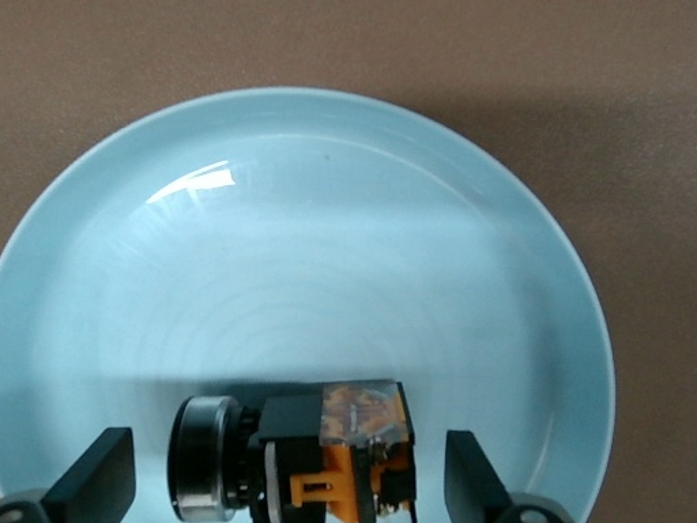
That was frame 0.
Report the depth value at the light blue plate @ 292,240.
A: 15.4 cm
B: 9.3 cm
A
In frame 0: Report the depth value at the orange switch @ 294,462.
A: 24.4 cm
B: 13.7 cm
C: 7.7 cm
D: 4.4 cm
B
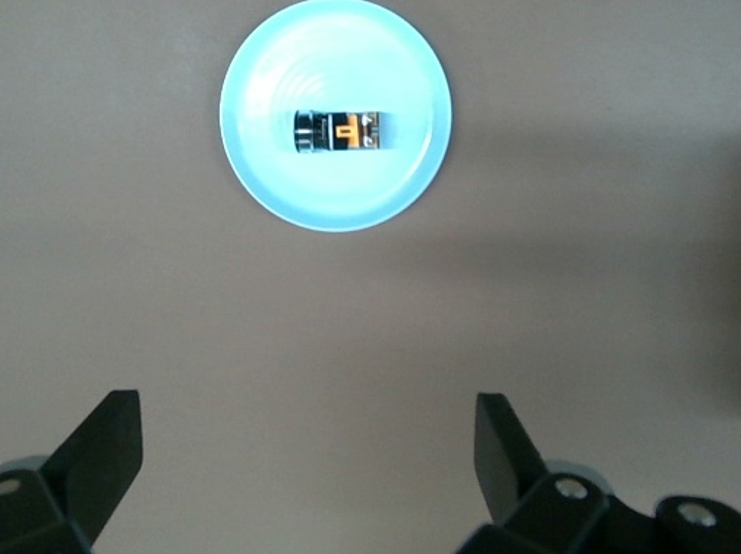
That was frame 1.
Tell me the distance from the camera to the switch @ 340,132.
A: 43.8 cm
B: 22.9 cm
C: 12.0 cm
A
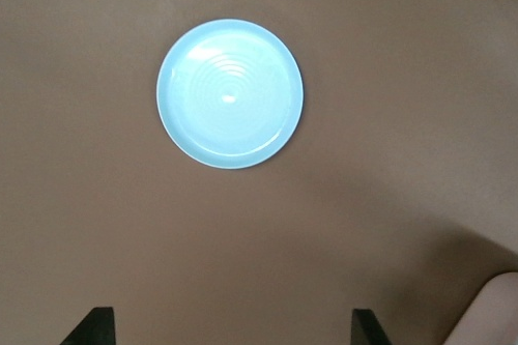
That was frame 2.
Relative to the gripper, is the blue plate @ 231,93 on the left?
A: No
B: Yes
B
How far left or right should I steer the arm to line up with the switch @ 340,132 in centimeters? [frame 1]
right: 0.7 cm
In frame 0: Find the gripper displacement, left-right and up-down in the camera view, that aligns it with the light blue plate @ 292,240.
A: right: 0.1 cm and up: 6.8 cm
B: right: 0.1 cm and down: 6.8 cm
A
